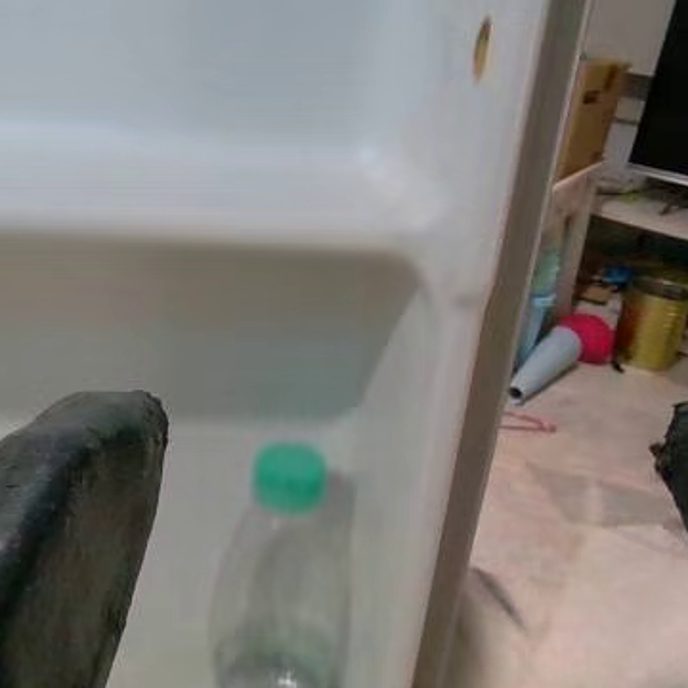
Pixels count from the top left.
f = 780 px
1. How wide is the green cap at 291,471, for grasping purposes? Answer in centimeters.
2.8 cm
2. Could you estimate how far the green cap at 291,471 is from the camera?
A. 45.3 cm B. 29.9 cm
B
